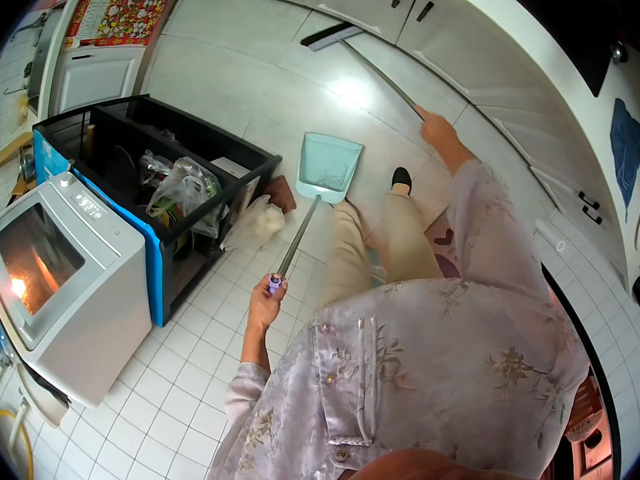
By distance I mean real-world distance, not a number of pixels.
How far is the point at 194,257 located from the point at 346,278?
0.65 m

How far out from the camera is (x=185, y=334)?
0.72 metres

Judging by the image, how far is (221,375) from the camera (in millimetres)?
674

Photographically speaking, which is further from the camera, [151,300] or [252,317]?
[151,300]

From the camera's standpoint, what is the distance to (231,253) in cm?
110.7

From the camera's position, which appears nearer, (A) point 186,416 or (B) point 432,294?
(B) point 432,294

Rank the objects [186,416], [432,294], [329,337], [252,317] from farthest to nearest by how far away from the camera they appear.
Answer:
[186,416]
[252,317]
[329,337]
[432,294]

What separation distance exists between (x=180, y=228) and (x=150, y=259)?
0.11 meters

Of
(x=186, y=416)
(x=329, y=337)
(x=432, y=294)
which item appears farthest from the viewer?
(x=186, y=416)

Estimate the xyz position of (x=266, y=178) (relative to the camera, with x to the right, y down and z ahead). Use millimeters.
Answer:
(-255, -290, 1123)

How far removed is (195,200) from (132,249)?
0.978ft

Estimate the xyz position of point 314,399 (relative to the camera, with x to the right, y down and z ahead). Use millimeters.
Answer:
(-6, 167, 220)

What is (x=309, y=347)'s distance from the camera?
0.896 ft

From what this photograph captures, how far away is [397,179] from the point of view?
1.07 metres

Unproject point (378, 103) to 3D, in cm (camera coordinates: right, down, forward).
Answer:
(25.2, -60.1, 93.9)

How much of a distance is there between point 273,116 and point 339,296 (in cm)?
84.7

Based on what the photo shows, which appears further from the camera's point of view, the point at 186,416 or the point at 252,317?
the point at 186,416

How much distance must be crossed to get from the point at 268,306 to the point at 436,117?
55.4 centimetres

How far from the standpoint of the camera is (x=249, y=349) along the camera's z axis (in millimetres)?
420

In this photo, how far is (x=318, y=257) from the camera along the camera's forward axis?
4.587ft

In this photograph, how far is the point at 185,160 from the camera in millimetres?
710

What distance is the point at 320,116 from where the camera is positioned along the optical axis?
1.02 m

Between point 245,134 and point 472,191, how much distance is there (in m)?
1.07
